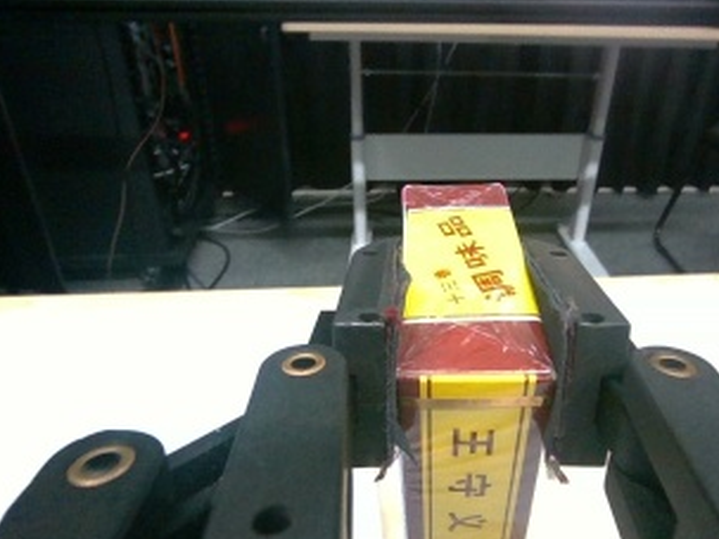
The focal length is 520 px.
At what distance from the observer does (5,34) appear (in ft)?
4.13

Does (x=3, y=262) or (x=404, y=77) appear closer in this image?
(x=3, y=262)

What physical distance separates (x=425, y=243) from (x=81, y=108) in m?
1.50

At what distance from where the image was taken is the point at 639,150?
2.06 metres

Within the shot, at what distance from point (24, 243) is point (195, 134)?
2.747ft

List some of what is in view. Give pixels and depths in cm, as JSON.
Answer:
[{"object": "box", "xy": [466, 276], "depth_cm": 8.4}]

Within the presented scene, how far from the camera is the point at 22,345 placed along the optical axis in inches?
13.82

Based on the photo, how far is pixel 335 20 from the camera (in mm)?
966

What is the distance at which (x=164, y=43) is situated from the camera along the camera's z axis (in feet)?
6.08

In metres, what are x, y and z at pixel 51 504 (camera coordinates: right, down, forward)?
(-0.030, 0.023, 0.054)

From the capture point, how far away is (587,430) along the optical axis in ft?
0.24

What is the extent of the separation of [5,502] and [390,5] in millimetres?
943

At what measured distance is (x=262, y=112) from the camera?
1988 millimetres

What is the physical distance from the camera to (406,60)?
1722 mm

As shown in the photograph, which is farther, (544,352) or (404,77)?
(404,77)

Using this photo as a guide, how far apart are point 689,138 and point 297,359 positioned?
2.44m

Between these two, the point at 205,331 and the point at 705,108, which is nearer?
the point at 205,331

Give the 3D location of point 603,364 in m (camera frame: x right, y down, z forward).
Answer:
(0.034, 0.013, 0.068)
